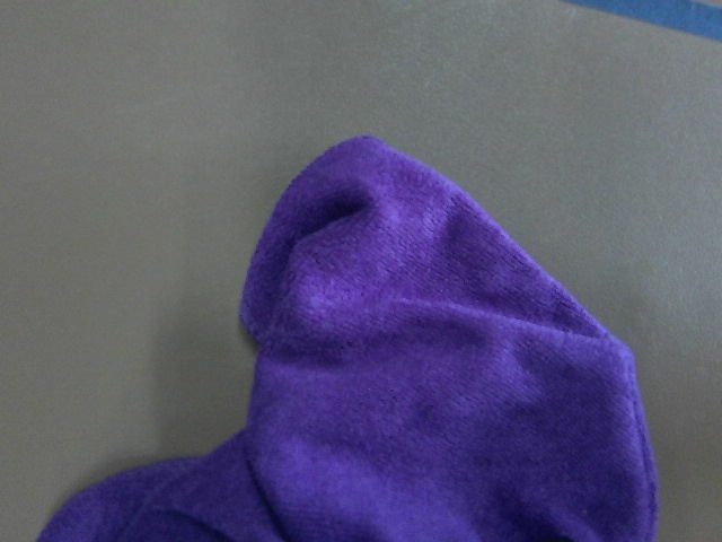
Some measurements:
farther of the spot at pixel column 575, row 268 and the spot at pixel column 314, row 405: spot at pixel column 575, row 268
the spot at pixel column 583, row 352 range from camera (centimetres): 14
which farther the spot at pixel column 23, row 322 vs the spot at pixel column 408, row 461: spot at pixel column 23, row 322
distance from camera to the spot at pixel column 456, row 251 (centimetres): 15
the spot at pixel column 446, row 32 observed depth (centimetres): 16
